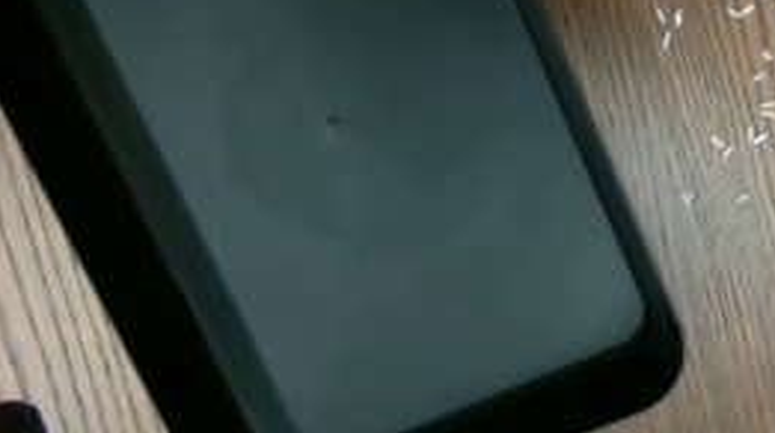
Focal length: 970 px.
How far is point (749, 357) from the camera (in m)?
0.386
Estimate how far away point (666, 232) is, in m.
0.379
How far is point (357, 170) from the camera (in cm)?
37.6
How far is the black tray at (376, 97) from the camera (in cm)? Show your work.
Actual size ~ 19.2 cm
Opposite edges: (73, 237), (545, 20)
Apparent size = sqrt((545 - 73)**2 + (237 - 20)**2) = 519 px
Distance from the camera = focal length * actual size / apparent size = 970 * 19.2 / 519 = 35.9 cm
